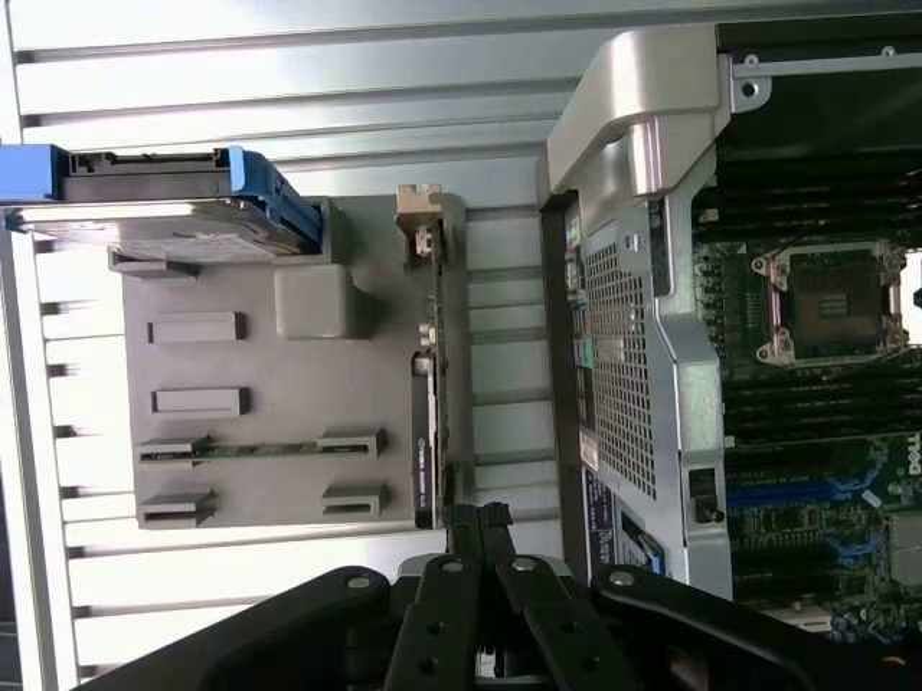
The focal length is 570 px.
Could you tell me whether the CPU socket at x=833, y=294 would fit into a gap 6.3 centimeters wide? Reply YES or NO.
NO
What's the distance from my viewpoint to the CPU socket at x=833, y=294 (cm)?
35.1 centimeters
